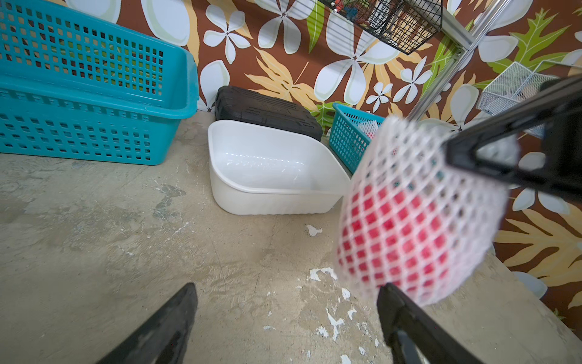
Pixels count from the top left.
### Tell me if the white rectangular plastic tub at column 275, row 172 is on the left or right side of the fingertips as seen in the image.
left

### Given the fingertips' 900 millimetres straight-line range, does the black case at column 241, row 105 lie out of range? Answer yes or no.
no

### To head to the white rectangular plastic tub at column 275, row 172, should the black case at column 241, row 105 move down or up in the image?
down

